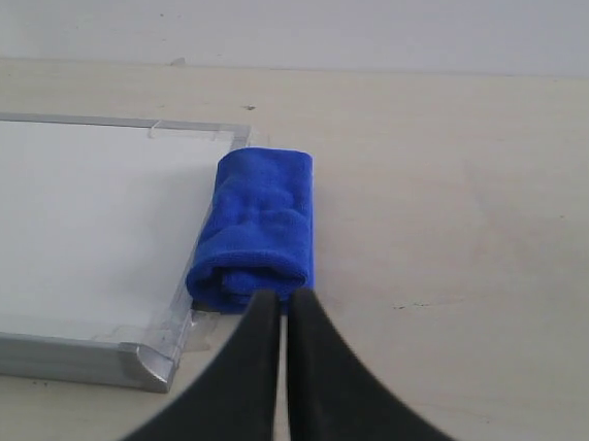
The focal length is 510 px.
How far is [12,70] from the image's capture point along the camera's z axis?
65.6 centimetres

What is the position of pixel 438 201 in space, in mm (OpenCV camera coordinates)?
(122, -16, 432)

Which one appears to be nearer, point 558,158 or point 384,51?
point 558,158

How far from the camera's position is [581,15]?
0.575 m

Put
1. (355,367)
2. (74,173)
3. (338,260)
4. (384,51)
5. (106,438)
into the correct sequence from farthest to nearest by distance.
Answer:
1. (384,51)
2. (74,173)
3. (338,260)
4. (106,438)
5. (355,367)

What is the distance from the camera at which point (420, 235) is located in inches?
15.69

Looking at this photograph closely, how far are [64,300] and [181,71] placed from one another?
39.4 cm

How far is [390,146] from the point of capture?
1.646 ft

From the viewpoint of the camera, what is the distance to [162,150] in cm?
49.5

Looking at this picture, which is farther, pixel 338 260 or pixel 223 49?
pixel 223 49

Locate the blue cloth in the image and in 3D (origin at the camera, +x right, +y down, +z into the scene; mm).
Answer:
[260,231], at (-24, 8, 356)

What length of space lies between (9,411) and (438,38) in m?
0.564

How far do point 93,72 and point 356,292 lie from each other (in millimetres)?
489

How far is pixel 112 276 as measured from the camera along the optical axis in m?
0.363

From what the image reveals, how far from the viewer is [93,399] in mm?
296

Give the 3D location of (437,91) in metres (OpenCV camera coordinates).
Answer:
(0.170, -0.154, 0.599)

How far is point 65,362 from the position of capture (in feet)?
0.966

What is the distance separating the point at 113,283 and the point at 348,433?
32.0 centimetres
